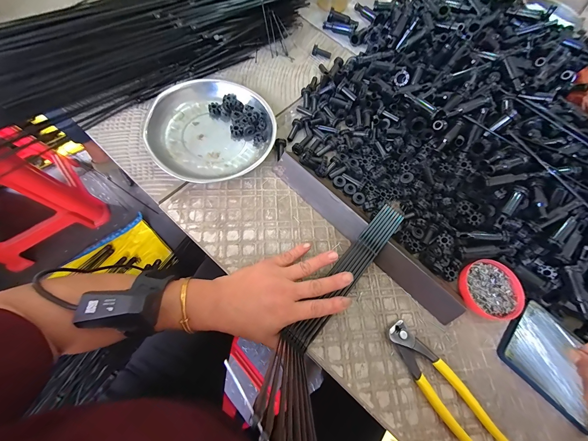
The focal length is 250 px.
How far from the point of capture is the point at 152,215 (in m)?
1.131

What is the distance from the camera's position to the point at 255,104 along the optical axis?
0.405 meters

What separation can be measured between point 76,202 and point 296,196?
116.7 cm

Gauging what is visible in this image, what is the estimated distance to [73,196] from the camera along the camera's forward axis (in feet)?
3.446

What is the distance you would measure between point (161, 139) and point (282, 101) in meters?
0.214

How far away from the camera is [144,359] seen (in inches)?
17.13

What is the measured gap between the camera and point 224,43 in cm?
44.3

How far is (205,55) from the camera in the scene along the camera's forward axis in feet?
1.428

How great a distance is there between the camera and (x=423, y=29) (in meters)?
0.484

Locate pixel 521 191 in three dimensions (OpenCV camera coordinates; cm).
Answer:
(31.7, -4.1, 34.5)

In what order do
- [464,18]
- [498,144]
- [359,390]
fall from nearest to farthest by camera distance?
[359,390], [498,144], [464,18]

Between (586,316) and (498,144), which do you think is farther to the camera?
(498,144)

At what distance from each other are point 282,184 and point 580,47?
69.3cm

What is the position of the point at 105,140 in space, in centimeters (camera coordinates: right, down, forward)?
(-28.6, -12.1, 37.7)

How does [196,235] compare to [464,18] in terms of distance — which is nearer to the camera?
[196,235]

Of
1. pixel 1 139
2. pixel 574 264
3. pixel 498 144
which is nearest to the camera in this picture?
pixel 574 264

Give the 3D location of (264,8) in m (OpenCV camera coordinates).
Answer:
(-0.053, -0.378, 0.442)

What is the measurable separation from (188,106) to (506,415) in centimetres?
60.0

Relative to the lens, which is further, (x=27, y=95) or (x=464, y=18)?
(x=464, y=18)

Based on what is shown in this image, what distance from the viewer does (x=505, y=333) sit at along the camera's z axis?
0.324 m

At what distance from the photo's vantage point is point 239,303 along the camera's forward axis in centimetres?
27.6

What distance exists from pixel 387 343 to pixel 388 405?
0.064 meters

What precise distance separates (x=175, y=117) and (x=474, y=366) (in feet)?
1.776
